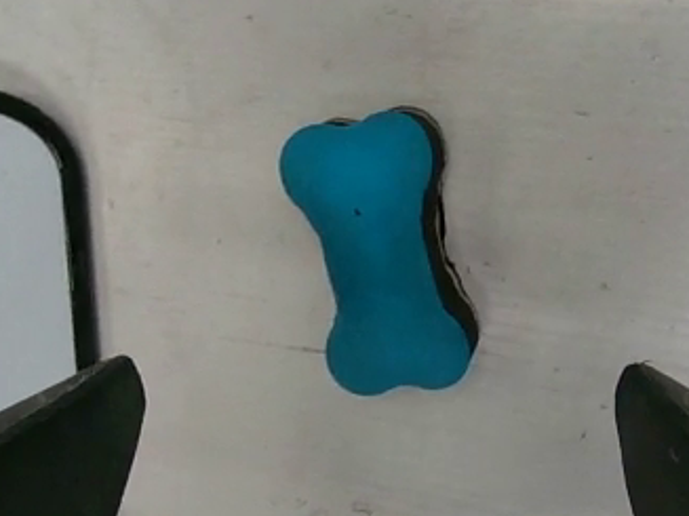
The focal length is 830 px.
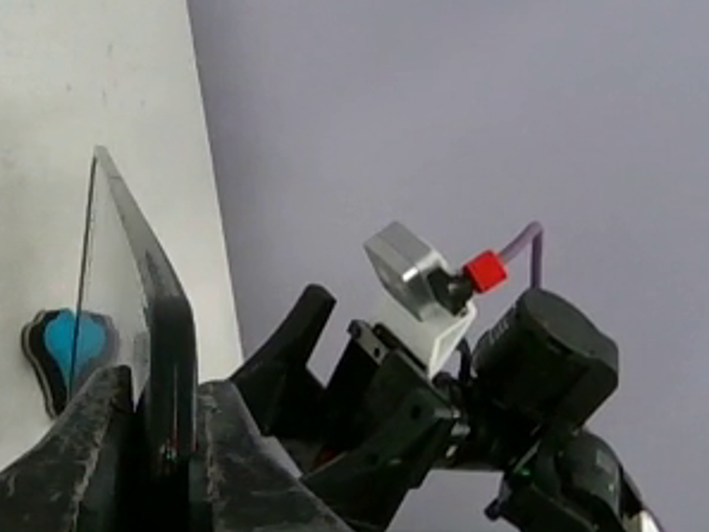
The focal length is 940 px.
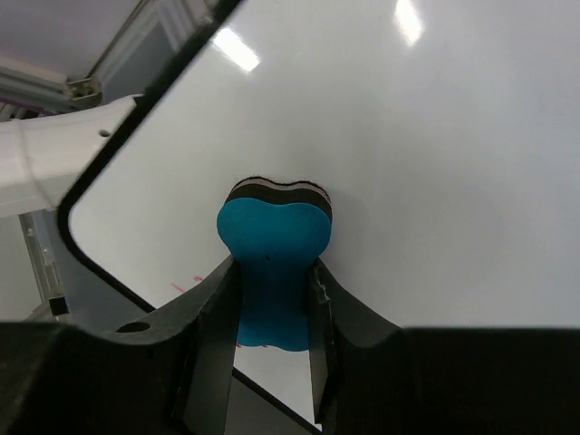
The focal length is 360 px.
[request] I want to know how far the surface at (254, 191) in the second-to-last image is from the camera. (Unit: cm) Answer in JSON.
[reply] {"value_cm": 94.4}
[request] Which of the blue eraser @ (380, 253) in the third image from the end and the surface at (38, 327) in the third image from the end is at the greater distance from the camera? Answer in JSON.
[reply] {"value": "surface at (38, 327) in the third image from the end"}
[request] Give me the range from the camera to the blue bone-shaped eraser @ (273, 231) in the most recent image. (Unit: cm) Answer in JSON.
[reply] {"value_cm": 12.1}
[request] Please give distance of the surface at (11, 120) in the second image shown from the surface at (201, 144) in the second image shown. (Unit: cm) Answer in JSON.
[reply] {"value_cm": 30.4}
